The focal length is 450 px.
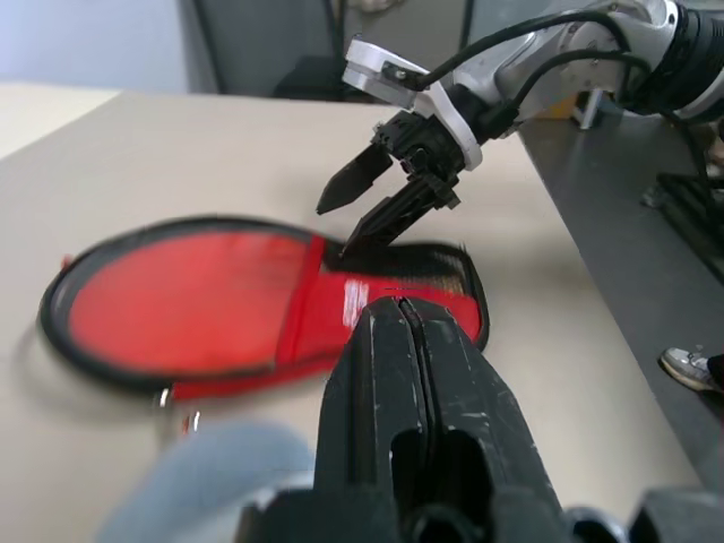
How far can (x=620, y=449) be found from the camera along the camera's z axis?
9.16 inches

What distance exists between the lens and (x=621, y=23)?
0.861 feet

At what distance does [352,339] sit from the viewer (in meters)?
0.081

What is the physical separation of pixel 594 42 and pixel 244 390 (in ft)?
0.958

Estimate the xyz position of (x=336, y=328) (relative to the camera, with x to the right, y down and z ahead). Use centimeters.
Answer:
(-1.6, 3.5, 27.8)

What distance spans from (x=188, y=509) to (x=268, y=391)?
0.234 feet

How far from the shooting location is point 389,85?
0.283 m

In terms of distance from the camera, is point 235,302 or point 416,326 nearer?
point 416,326

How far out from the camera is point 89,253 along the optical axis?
1.057ft

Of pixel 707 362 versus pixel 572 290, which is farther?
pixel 707 362

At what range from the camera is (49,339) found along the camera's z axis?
260 mm

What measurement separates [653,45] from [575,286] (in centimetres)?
16.6

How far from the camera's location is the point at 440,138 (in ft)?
0.955

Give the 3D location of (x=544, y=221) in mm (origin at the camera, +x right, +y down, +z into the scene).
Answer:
(171, -49, 415)

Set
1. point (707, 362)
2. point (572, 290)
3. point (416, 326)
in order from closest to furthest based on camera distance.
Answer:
point (416, 326) → point (572, 290) → point (707, 362)

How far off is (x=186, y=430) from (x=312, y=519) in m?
0.207

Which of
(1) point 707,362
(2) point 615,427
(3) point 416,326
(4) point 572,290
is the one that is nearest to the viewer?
(3) point 416,326

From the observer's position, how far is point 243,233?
1.170 ft

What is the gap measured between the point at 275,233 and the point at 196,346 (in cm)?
12.9

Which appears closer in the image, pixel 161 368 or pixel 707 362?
pixel 161 368

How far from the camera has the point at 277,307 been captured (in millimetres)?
290

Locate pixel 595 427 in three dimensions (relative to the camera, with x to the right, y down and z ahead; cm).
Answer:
(12.9, 8.5, 24.4)

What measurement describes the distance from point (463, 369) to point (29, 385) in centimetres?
29.2
